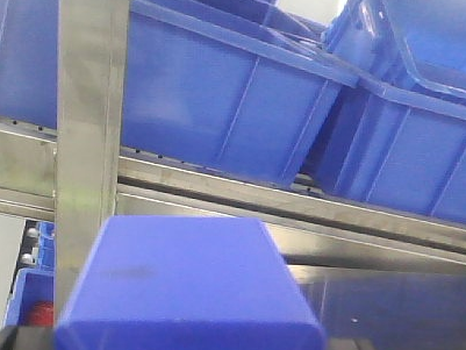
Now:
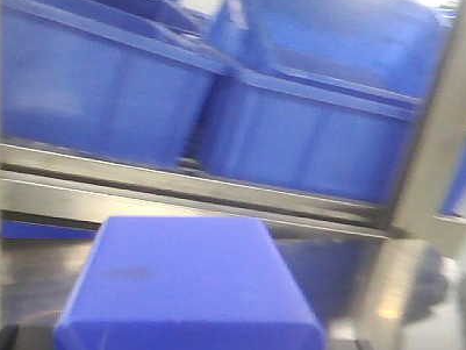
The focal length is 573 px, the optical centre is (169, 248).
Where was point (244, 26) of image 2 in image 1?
[373, 33]
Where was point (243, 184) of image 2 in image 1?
[369, 207]
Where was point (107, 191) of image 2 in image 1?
[224, 210]
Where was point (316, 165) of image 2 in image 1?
[452, 190]
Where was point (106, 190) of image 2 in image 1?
[223, 208]
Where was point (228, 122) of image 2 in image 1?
[356, 139]
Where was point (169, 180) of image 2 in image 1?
[291, 201]
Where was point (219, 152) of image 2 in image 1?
[346, 173]
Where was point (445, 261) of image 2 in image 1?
out of view
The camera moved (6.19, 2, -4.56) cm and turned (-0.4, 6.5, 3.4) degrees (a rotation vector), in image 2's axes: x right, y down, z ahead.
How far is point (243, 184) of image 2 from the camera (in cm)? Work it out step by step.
Same point in image 1: (369, 207)
Lens distortion: small
Without the rotation = (369, 207) rotated by (0.4, -6.5, -3.4) degrees = (296, 195)
Shift in x = 296 − 243 = 53 px
Pixels from centre = 296 − 169 = 127 px
Depth = (focal length × move right − pixels from centre × move ahead) / shift = (573 × 6.19 − 127 × (-4.56)) / 53 = (3546.87 − (-579.12)) / 53 = 4125.99 / 53 = 77.8 cm
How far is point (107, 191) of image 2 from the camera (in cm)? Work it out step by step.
Same point in image 1: (224, 210)
Lens distortion: small
Without the rotation = (224, 210) rotated by (0.4, -6.5, -3.4) degrees = (156, 205)
Shift in x = 156 − 107 = 49 px
Pixels from centre = 156 − 169 = -13 px
Depth = (focal length × move right − pixels from centre × move ahead) / shift = (573 × 6.19 − (-13) × (-4.56)) / 49 = (3546.87 − 59.28) / 49 = 3487.59 / 49 = 71.2 cm
